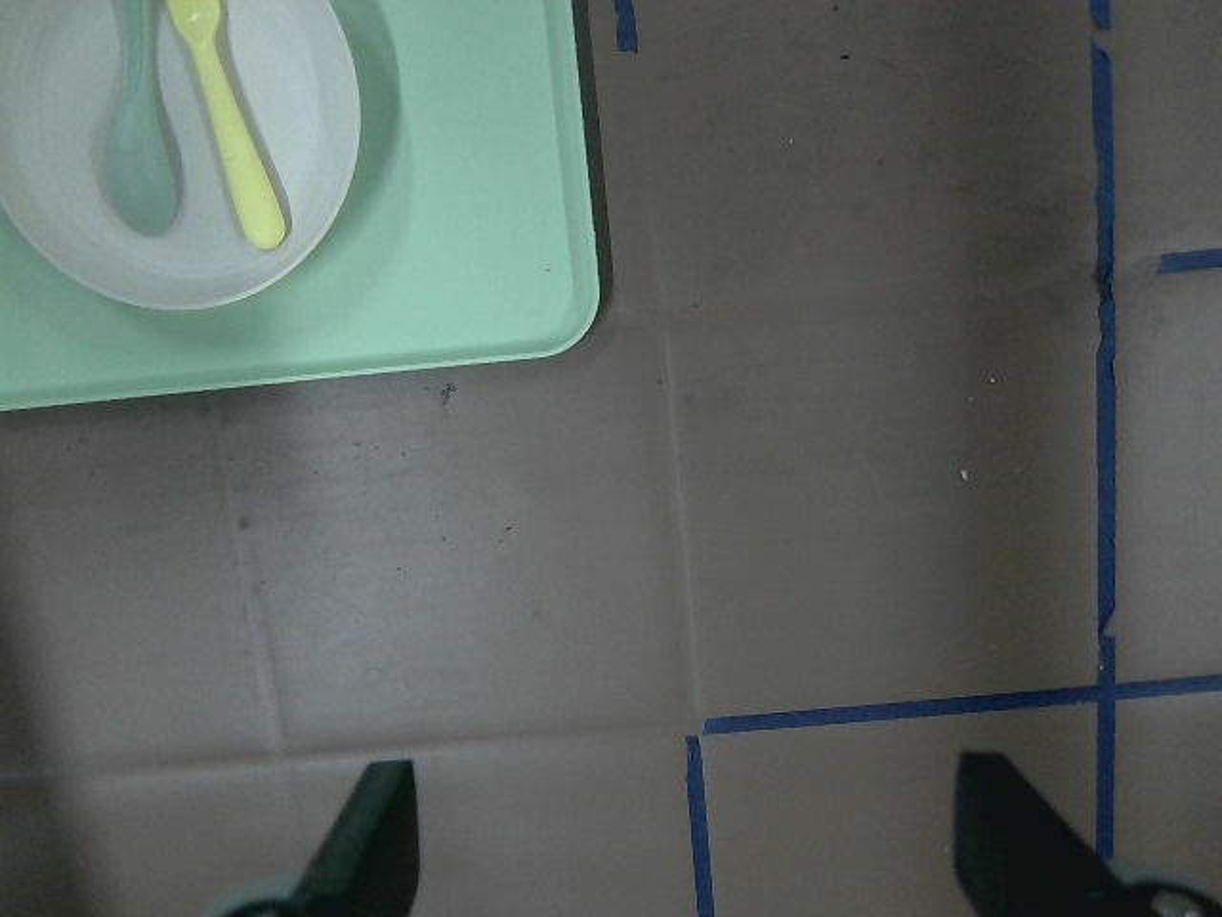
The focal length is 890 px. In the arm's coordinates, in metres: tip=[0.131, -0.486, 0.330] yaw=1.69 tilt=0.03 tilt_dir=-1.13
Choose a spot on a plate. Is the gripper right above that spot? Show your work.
Plate: pixel (287, 46)
Where the gripper would land: (658, 498)
Offset right in the image ≈ -0.184 m
Offset up in the image ≈ 0.238 m
Image right, in the arm's axes = (cos(yaw), sin(yaw)) = (cos(1.69), sin(1.69)) = (-0.119, 0.993)
Image up, in the arm's axes = (-sin(yaw), cos(yaw)) = (-0.993, -0.119)
Move = offset right · image right + offset up · image up = -0.184 · (-0.119, 0.993) + 0.238 · (-0.993, -0.119) = (-0.214, -0.211) m
Goal = tip + move = (0.131, -0.486) + (-0.214, -0.211) = (-0.083, -0.697) m
Length of the move = √((-0.214)² + (-0.211)²) = 0.301 m
Lined up (within 0.02 m)? 0.301 ≥ 0.02, so no
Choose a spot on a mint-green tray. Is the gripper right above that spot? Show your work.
Mint-green tray: pixel (455, 258)
Where the gripper would land: (658, 498)
Offset right in the image ≈ -0.105 m
Offset up in the image ≈ 0.130 m
Image right, in the arm's axes = (cos(yaw), sin(yaw)) = (cos(1.69), sin(1.69)) = (-0.119, 0.993)
Image up, in the arm's axes = (-sin(yaw), cos(yaw)) = (-0.993, -0.119)
Move = offset right · image right + offset up · image up = -0.105 · (-0.119, 0.993) + 0.130 · (-0.993, -0.119) = (-0.117, -0.120) m
Goal = tip + move = (0.131, -0.486) + (-0.117, -0.120) = (0.014, -0.606) m
Length of the move = √((-0.117)² + (-0.120)²) = 0.168 m
Lined up (within 0.02 m)? 0.168 ≥ 0.02, so no
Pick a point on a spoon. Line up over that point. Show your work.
Spoon: pixel (239, 151)
Where the gripper would land: (658, 498)
Offset right in the image ≈ -0.210 m
Offset up in the image ≈ 0.185 m
Image right, in the arm's axes = (cos(yaw), sin(yaw)) = (cos(1.69), sin(1.69)) = (-0.119, 0.993)
Image up, in the arm's axes = (-sin(yaw), cos(yaw)) = (-0.993, -0.119)
Move = offset right · image right + offset up · image up = -0.210 · (-0.119, 0.993) + 0.185 · (-0.993, -0.119) = (-0.159, -0.231) m
Goal = tip + move = (0.131, -0.486) + (-0.159, -0.231) = (-0.028, -0.717) m
Length of the move = √((-0.159)² + (-0.231)²) = 0.280 m
Already lined up (within 0.02 m)? 0.280 ≥ 0.02, so no
